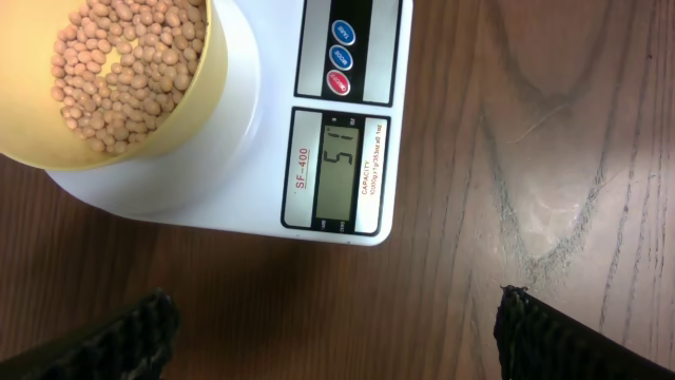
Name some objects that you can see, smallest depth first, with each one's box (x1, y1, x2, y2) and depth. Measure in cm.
yellow plastic bowl: [0, 0, 228, 171], 16.3 cm
white digital kitchen scale: [49, 0, 413, 246], 19.6 cm

